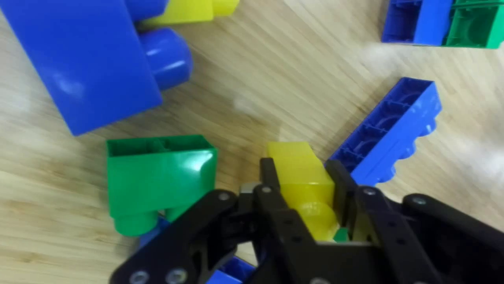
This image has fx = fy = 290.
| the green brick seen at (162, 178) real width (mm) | 60 |
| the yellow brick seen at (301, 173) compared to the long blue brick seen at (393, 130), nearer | yellow brick |
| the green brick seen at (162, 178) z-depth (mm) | 167 |
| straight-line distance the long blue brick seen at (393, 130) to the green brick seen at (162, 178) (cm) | 19.6 |
